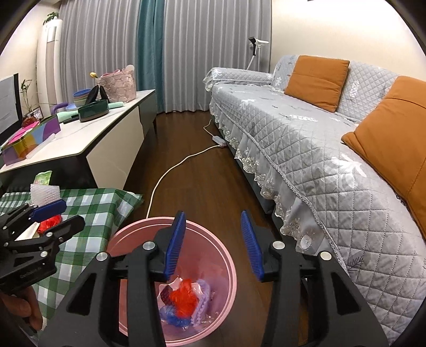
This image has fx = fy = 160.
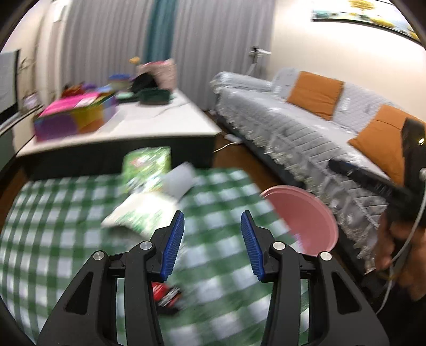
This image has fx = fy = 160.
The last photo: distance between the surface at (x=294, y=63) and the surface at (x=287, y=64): 144 millimetres
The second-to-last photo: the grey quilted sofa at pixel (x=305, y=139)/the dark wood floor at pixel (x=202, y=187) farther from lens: the dark wood floor
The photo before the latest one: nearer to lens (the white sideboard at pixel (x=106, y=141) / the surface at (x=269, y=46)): the white sideboard at pixel (x=106, y=141)
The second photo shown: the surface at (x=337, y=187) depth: 545 millimetres
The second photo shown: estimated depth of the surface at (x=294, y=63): 1480 millimetres
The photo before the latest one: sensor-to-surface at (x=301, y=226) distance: 386 millimetres
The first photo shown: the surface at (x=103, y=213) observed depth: 268 millimetres
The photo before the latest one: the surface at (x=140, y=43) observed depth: 1354 millimetres
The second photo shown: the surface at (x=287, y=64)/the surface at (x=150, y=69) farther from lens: the surface at (x=287, y=64)
